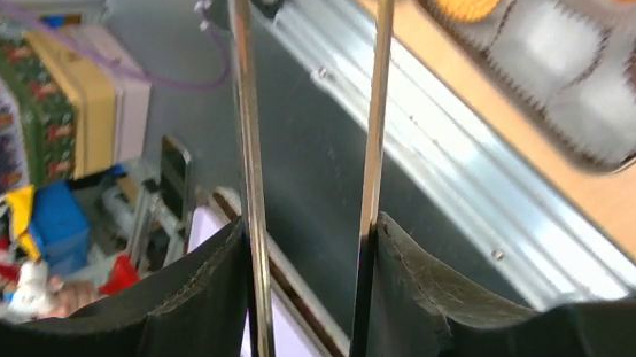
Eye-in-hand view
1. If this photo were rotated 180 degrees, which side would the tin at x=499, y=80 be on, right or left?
Left.
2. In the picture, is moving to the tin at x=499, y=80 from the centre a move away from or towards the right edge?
Towards.
